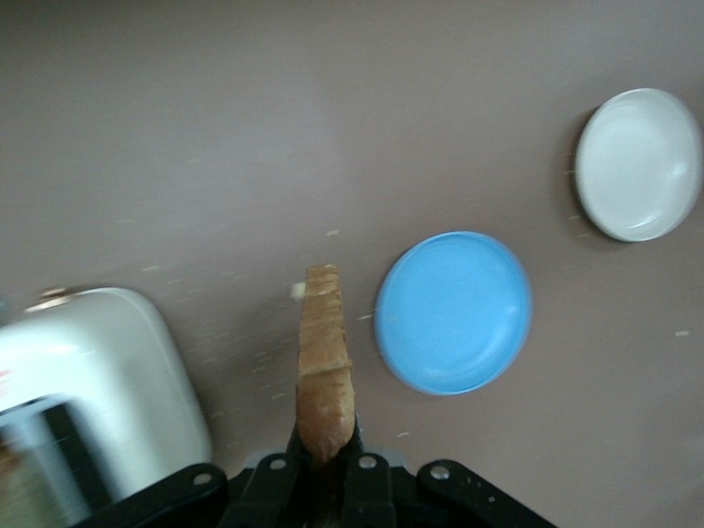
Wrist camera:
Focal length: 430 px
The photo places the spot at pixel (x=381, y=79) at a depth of 48.5cm.
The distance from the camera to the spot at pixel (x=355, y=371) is 51.1cm.
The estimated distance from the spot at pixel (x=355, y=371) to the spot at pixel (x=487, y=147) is 31.8cm.
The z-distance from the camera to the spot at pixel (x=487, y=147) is 52.6cm.
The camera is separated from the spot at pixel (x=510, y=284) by 53.6cm.
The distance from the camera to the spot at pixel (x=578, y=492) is 60.9cm.
